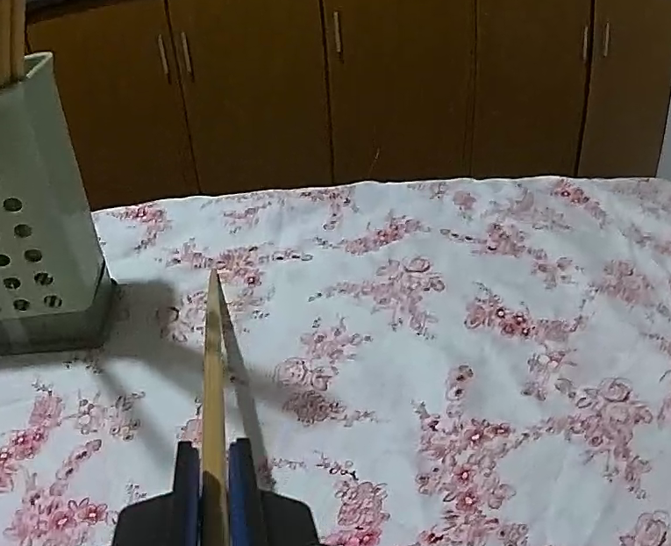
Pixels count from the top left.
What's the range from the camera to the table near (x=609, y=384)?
Approx. 24.0 cm.
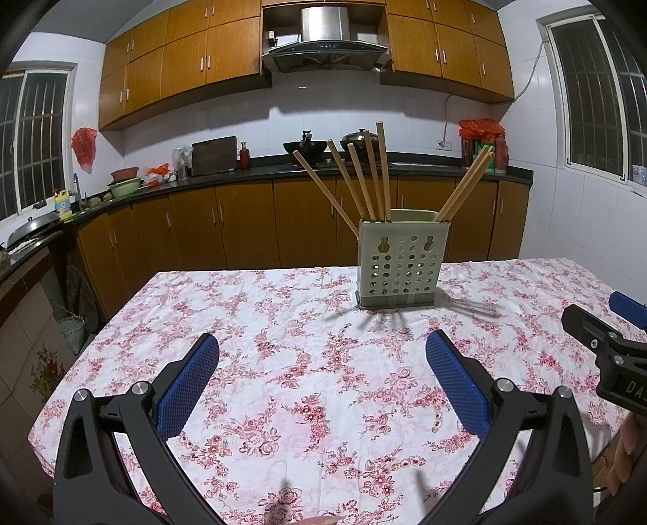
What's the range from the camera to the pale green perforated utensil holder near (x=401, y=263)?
Approx. 35.1 cm.
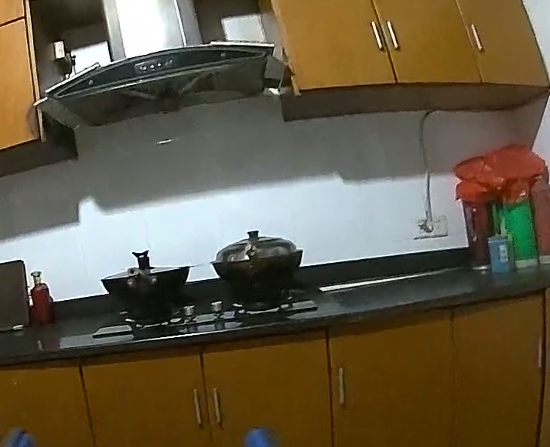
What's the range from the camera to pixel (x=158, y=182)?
Approx. 192.7 cm.
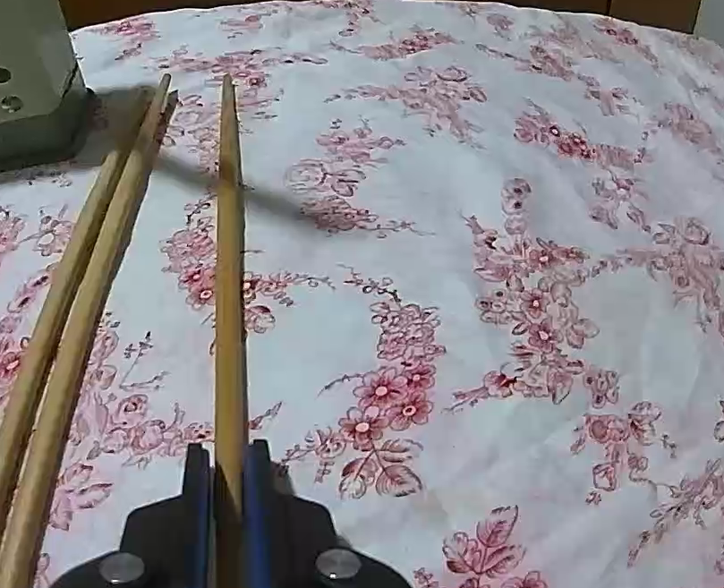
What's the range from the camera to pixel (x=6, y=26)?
Approx. 15.3 cm.
